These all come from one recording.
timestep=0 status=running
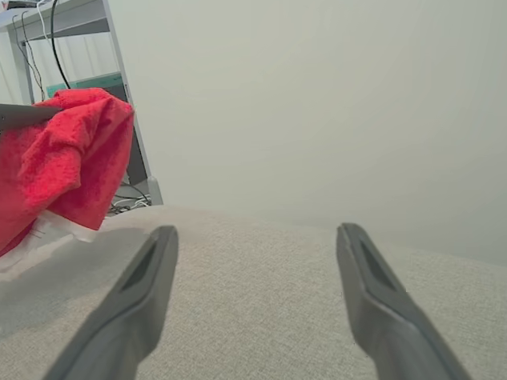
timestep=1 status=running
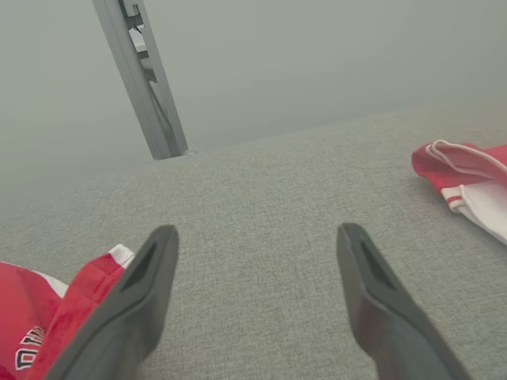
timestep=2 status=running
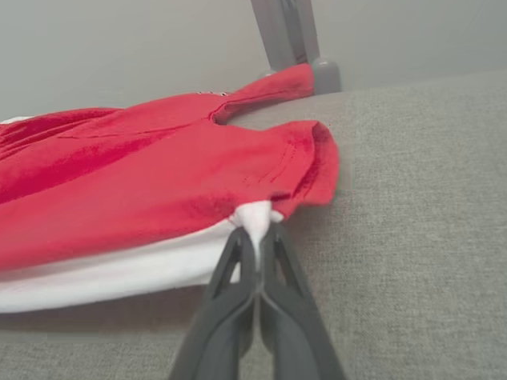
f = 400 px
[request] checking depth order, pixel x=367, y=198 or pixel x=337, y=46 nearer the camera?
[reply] pixel x=367, y=198
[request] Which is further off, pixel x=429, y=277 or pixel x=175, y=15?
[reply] pixel x=175, y=15
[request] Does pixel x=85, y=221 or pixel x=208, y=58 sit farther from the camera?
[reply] pixel x=208, y=58
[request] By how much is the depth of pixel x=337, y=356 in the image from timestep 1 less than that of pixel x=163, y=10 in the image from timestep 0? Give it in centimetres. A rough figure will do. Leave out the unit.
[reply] 66
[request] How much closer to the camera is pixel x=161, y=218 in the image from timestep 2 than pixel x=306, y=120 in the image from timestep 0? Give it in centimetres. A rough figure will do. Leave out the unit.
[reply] 55
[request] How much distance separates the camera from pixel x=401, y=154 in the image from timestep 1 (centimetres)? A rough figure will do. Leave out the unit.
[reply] 35
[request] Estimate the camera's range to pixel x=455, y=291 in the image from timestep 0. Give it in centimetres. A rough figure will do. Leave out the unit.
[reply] 31
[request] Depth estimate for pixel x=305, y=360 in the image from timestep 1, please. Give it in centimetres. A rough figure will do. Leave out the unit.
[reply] 20
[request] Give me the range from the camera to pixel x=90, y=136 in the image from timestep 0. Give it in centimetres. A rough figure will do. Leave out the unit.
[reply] 36
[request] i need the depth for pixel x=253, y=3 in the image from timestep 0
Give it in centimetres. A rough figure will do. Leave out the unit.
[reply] 71
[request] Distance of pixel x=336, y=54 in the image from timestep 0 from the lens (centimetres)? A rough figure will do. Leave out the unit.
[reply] 65
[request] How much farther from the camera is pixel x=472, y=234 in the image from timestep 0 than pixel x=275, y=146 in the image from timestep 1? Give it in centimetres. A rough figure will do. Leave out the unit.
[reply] 20
